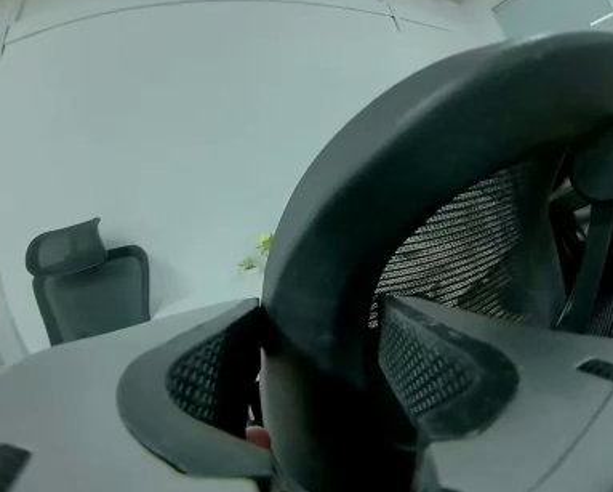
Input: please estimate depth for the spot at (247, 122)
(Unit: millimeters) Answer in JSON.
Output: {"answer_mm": 1096}
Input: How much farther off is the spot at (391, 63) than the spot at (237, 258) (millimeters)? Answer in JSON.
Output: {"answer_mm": 255}
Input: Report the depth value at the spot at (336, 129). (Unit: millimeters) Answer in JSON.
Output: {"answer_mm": 1263}
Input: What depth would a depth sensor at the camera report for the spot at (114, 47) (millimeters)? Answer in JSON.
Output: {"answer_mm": 813}
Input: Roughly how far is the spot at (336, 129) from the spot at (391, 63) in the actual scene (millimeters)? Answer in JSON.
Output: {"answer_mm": 817}
